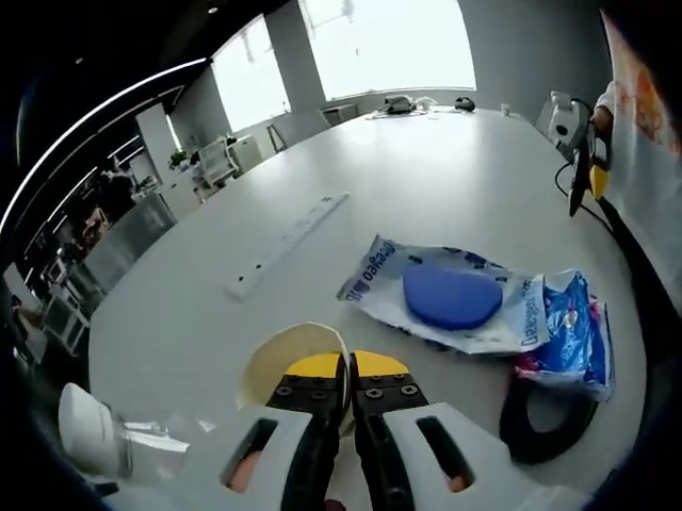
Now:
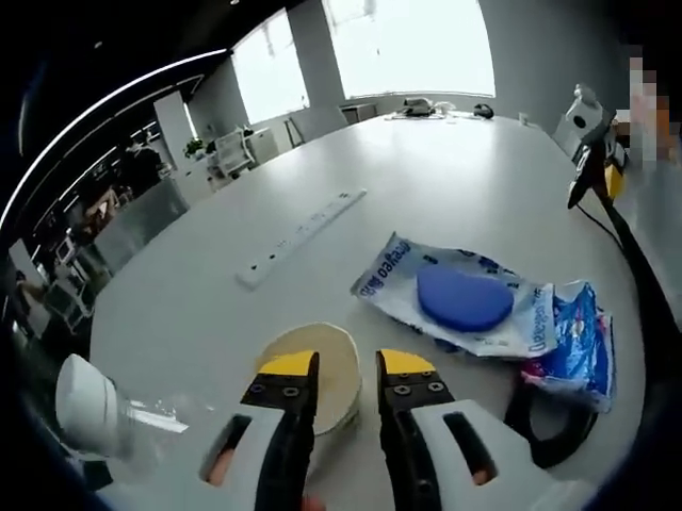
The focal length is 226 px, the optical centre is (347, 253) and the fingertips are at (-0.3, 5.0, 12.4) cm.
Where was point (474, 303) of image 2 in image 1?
[462, 301]
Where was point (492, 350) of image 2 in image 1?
[484, 347]
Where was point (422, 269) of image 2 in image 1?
[408, 270]
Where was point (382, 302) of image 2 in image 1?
[368, 306]
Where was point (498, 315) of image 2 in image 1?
[487, 311]
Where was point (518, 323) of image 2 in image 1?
[508, 317]
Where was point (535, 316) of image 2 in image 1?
[526, 309]
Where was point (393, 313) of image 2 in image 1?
[380, 316]
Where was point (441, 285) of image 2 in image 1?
[428, 285]
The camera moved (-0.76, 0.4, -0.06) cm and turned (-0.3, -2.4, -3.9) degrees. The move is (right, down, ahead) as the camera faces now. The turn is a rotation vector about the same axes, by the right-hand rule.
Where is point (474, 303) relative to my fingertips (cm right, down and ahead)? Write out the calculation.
In image 1: (462, 301)
Lens distortion: too large to triangulate
Estimated depth ≈ 19.2 cm
Right of the camera ≈ 12.5 cm
Down from the camera ≈ 5.0 cm
From the fingertips = (right, down, depth) - fingertips = (12.5, 5.0, 19.2) - (-0.3, 5.0, 12.4) = (12.8, 0.0, 6.8) cm
Between the fingers? no
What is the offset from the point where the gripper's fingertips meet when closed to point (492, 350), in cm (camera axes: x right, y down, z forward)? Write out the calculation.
In image 1: (484, 347)
Lens distortion: too large to triangulate
Estimated depth ≈ 14.6 cm
Right of the camera ≈ 12.1 cm
Down from the camera ≈ 8.1 cm
From the fingertips = (right, down, depth) - fingertips = (12.1, 8.1, 14.6) - (-0.3, 5.0, 12.4) = (12.4, 3.1, 2.2) cm
Between the fingers? no
